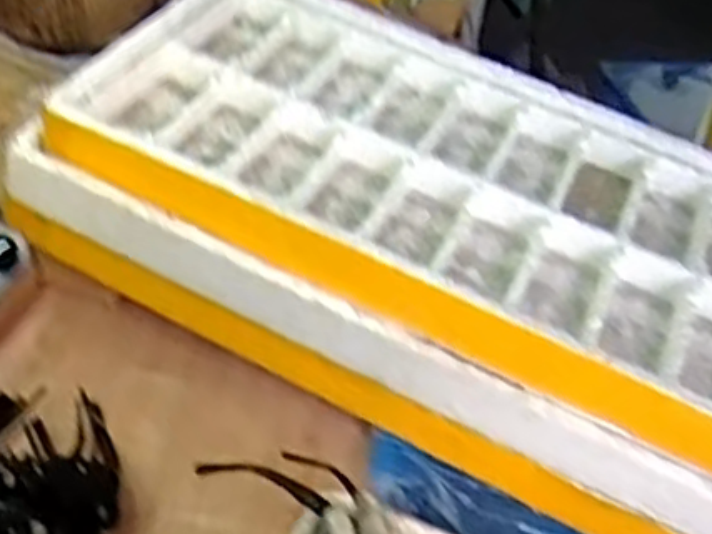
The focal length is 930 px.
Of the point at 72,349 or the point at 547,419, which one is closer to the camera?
the point at 547,419

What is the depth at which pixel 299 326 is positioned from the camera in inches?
30.83

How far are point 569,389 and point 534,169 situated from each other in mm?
305

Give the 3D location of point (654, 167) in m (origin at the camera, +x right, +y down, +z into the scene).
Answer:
(0.298, -0.100, 0.974)

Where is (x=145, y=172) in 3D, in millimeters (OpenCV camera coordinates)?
(-175, -78, 765)

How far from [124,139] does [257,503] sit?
32.9 cm

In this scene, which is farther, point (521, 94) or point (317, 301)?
point (521, 94)

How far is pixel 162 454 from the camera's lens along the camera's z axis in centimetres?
83.4

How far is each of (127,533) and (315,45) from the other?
0.544m

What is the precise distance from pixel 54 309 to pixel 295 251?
0.311 meters

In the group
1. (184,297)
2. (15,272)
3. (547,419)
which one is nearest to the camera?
(547,419)

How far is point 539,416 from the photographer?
0.747m

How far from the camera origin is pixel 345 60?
1.017 m

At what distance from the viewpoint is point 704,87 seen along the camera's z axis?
2.432 m

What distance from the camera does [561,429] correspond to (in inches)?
29.54

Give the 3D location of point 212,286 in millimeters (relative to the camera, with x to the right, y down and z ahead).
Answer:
(-124, 17, 795)

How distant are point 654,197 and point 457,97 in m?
0.222

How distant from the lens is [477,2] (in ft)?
6.589

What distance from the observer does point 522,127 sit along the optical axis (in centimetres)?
98.7

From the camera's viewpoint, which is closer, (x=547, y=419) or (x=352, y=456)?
(x=547, y=419)

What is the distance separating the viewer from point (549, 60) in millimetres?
2865

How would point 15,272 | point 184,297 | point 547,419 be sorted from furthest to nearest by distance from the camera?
point 15,272 → point 184,297 → point 547,419

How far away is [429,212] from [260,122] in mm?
186
